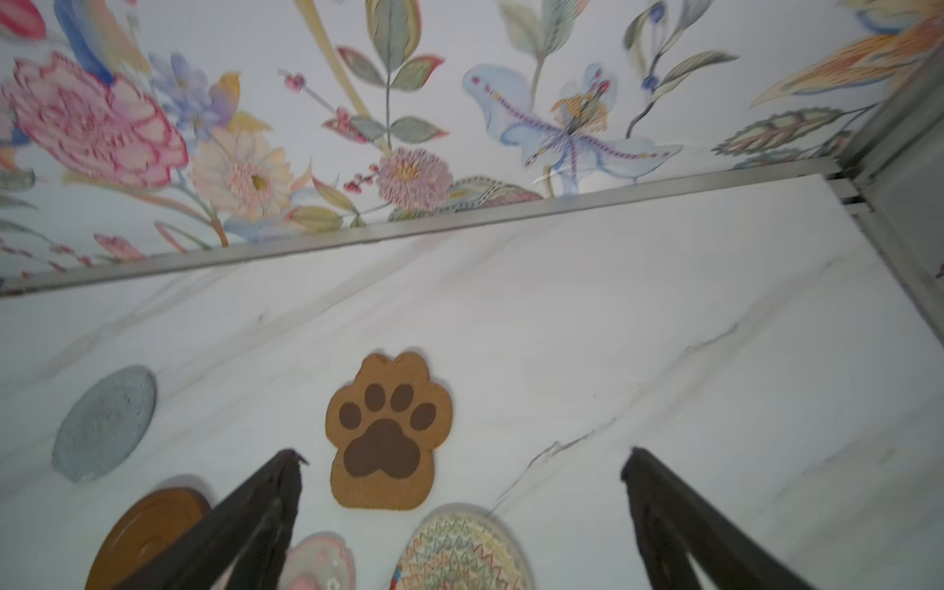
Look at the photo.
Q: The gripper needs to line up with the paw coaster near (388, 421); what side-to-side move does that take? [millimetres]
A: Looks like 61 mm to the left.
Q: the move, not forward, that aims the claw at the pink flower near (414, 177)? [millimetres]
A: Move 48 mm to the left and 14 mm up.
Q: Along the approach vector, what's the offset from the TCP to the paw coaster near (388, 421)? [millimetres]
A: About 149 mm, forward only.
